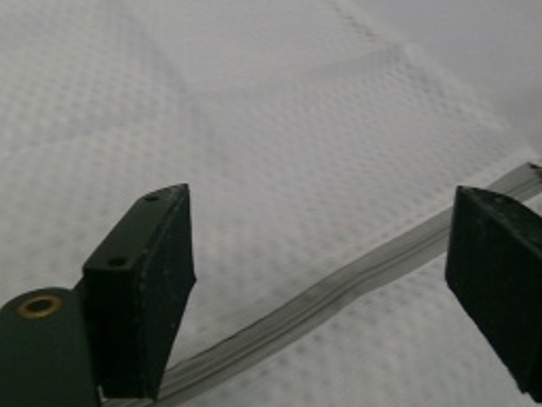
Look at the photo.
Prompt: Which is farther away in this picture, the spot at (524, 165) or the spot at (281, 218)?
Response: spot at (524, 165)

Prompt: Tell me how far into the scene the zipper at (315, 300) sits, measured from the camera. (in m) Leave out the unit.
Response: 0.171

